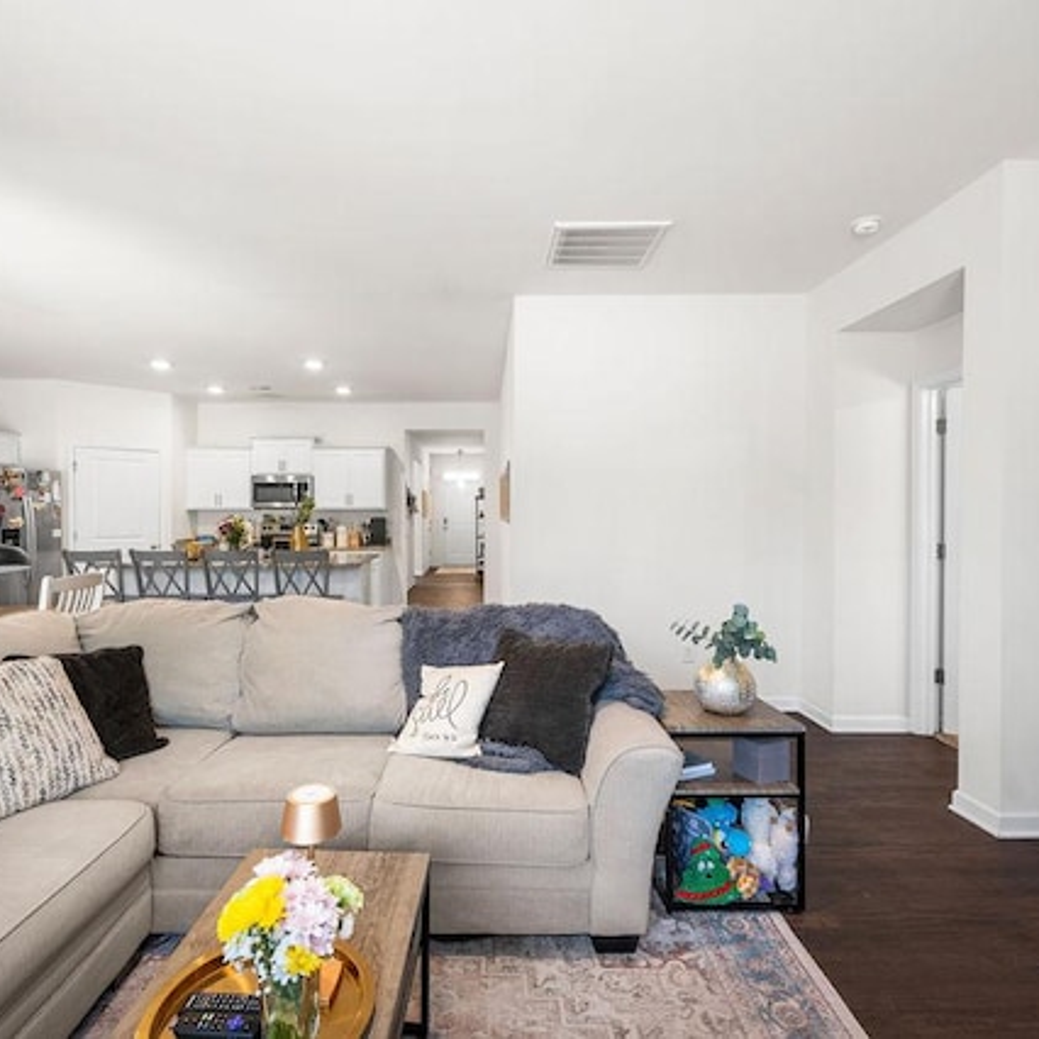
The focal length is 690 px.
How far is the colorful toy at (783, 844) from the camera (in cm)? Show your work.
Edges: (785, 805), (785, 892)
Real size ≈ 28.6 cm
Size in the image = 892 − 805 = 87 px
Distance = focal length × real size / size in the image = 690 × 28.6 / 87 = 226.8 cm
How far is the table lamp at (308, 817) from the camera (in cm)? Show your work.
Edges: (310, 783), (310, 851)
Real size ≈ 12.6 cm
Size in the image = 851 − 783 = 68 px
Distance = focal length × real size / size in the image = 690 × 12.6 / 68 = 127.9 cm
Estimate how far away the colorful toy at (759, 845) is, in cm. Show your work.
Edges: (764, 798), (767, 890)
Real size ≈ 30.4 cm
Size in the image = √((767 − 764)² + (890 − 798)²) = 92 px
Distance = focal length × real size / size in the image = 690 × 30.4 / 92 = 228.0 cm
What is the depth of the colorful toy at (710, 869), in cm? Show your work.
Edges: (706, 841), (706, 906)
Real size ≈ 20.9 cm
Size in the image = 906 − 841 = 65 px
Distance = focal length × real size / size in the image = 690 × 20.9 / 65 = 221.9 cm
